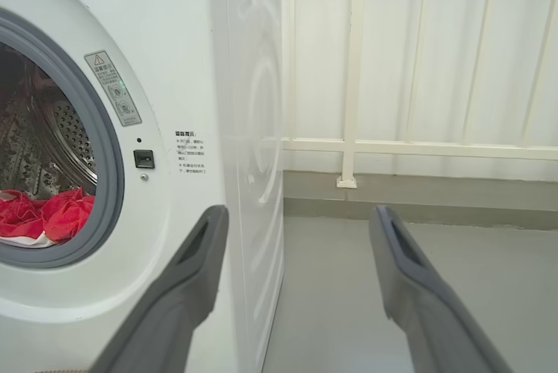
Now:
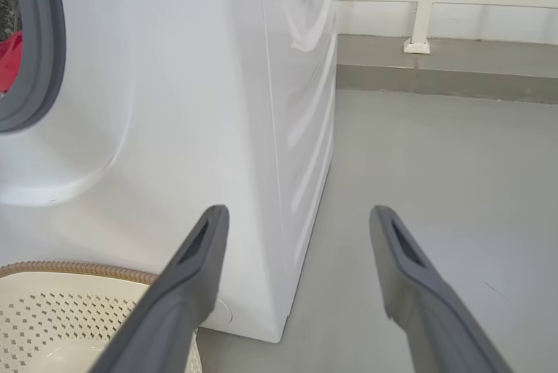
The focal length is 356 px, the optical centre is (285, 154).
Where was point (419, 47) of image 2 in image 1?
[348, 183]
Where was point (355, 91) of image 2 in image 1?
[301, 218]
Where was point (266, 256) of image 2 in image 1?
[236, 351]
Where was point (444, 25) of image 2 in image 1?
[367, 164]
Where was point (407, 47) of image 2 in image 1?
[339, 183]
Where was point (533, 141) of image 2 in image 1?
[438, 257]
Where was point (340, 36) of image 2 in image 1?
[286, 173]
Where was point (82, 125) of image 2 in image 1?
[116, 263]
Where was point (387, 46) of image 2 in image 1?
[323, 182]
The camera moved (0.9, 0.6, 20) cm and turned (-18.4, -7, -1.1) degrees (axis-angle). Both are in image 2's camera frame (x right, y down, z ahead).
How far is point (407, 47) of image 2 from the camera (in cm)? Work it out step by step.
In image 1: (339, 183)
Lens distortion: small
Corrected for the turn = (339, 183) rotated by (18.4, 7, 1.1) degrees = (388, 68)
Shift in y = 68 − 47 = 21 px
Pixels from centre = 68 − 154 = -86 px
Depth = (focal length × move down − pixels from centre × move ahead) ÷ shift = (356 × 0.6 − (-86) × 20) ÷ 21 = (213.6 − (-1720)) ÷ 21 = 1933.6 ÷ 21 = 92.1 cm
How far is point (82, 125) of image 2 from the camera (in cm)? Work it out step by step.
In image 1: (116, 263)
Lens distortion: small
Corrected for the turn = (116, 263) rotated by (18.4, 7, 1.1) degrees = (172, 141)
Shift in x = 172 − 82 = 90 px
Pixels from centre = 172 − 285 = -113 px
Depth = (focal length × move right − pixels from centre × move ahead) ÷ shift = (356 × 0.9 − (-113) × 20) ÷ 90 = (320.4 − (-2260)) ÷ 90 = 2580.4 ÷ 90 = 28.7 cm
